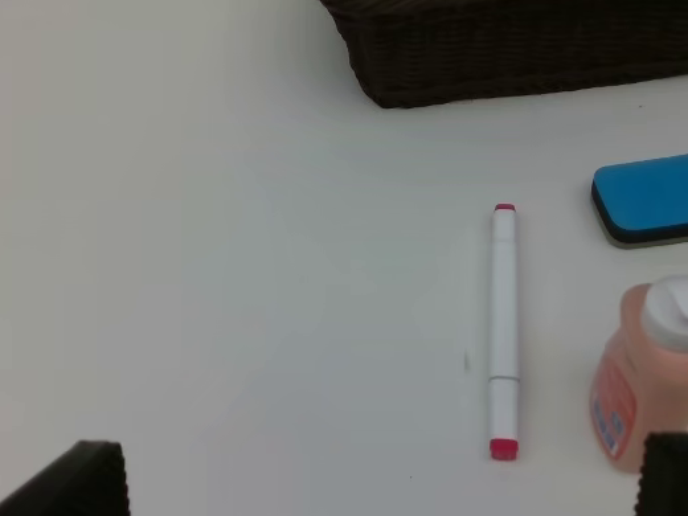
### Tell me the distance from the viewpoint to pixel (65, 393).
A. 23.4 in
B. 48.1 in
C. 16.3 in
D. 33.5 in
C.

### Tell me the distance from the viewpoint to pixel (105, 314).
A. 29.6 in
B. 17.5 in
B.

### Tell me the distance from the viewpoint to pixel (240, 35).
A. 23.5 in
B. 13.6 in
A.

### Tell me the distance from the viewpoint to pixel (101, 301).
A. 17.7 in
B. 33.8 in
A.

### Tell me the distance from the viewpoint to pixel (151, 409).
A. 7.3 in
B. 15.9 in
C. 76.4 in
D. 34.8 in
B.

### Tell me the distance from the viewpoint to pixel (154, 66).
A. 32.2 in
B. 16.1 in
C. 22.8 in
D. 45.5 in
C.

